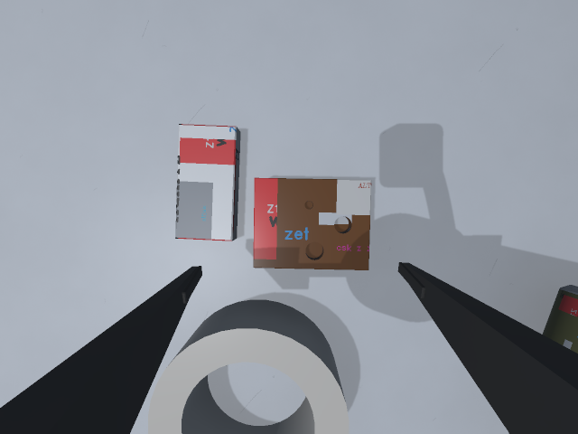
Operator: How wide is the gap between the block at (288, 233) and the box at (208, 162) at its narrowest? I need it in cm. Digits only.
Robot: 1.5
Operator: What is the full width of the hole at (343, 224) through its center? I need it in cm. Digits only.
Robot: 1.1
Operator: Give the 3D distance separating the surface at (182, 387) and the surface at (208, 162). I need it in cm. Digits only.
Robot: 13.5
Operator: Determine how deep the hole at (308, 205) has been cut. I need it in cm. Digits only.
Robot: 0.5
